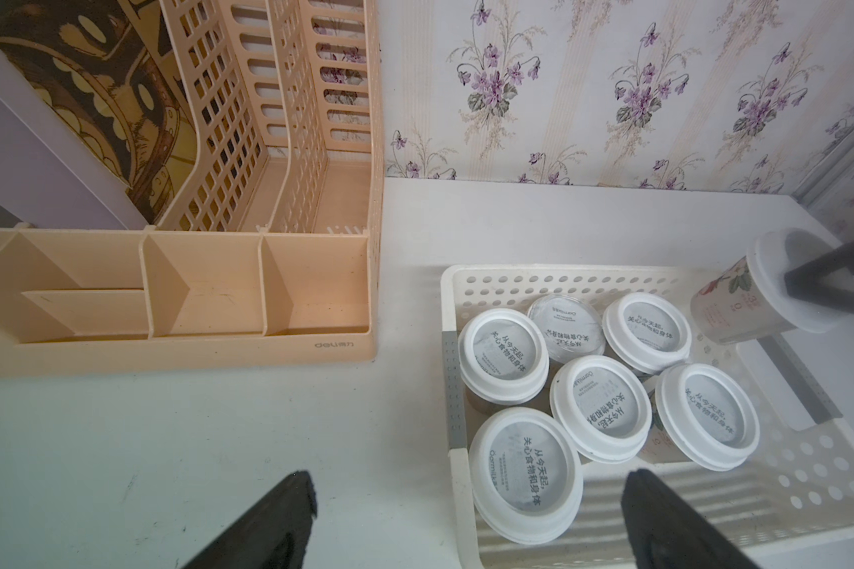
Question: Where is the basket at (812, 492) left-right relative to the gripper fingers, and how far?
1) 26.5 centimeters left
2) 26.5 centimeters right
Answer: 2

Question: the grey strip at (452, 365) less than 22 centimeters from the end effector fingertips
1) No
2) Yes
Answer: 2

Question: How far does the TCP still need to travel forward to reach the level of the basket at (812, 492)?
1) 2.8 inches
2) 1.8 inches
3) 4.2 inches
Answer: 3

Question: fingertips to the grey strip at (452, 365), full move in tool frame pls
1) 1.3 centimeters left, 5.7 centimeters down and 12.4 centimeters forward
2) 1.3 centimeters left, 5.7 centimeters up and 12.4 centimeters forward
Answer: 1

